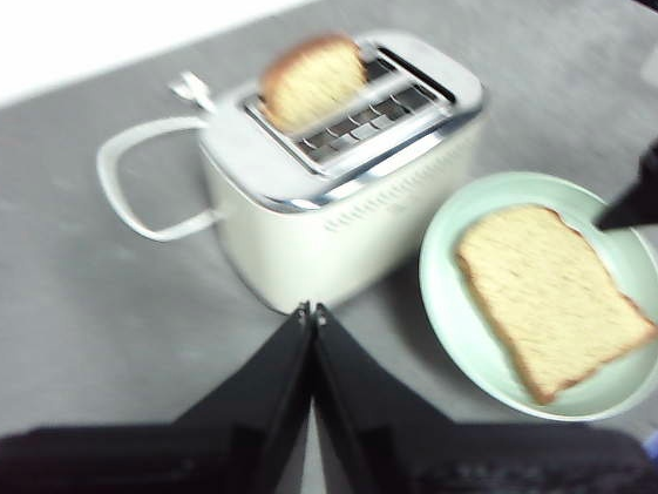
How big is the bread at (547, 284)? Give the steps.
Real span ≈ 14.8 cm
Edges: (502, 210), (598, 366)
Apparent span = sqrt((598 - 502)^2 + (366 - 210)^2) = 183 px
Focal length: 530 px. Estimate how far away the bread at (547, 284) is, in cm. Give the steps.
Depth = focal length * real span / apparent span = 530 * 14.8 / 183 = 42.9 cm
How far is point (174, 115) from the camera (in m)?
0.741
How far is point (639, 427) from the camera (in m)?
0.458
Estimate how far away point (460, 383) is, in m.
0.484
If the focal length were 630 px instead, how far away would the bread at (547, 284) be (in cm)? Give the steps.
Depth = focal length * real span / apparent span = 630 * 14.8 / 183 = 51.0 cm
